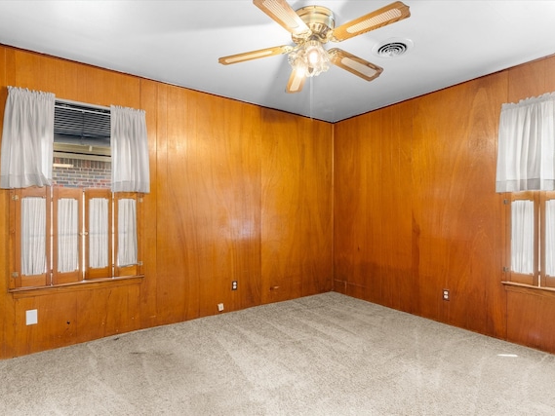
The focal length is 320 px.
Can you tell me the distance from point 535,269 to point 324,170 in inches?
115

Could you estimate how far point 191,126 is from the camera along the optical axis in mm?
3832

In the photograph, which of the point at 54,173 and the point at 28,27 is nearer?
the point at 28,27

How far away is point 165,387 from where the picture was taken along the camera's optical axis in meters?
2.36

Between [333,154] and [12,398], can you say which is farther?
[333,154]

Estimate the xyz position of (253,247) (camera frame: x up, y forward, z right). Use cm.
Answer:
(-54, 431, -33)

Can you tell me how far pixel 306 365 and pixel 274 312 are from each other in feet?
4.68

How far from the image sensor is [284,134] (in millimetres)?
4636

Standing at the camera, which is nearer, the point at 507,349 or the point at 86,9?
the point at 86,9

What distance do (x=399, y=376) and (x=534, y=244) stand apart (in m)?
1.84

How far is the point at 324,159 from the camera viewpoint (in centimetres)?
509

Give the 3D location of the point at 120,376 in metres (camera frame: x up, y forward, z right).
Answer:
(-1.32, 2.51, -1.23)

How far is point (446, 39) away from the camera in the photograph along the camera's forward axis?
265cm

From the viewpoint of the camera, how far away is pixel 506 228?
10.5 feet

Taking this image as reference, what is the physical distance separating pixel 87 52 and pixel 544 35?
3.90 metres

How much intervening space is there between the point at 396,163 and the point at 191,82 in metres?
2.74

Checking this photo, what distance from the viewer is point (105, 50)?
2.88 metres

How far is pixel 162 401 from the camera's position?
2191 millimetres

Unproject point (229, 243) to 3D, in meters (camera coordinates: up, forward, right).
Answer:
(-0.45, 4.11, -0.61)

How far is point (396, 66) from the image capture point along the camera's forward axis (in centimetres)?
317

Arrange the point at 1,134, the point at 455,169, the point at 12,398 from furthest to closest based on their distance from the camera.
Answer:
the point at 455,169 > the point at 1,134 > the point at 12,398

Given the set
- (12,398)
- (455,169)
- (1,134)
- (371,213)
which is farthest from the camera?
(371,213)

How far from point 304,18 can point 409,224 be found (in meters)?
2.86
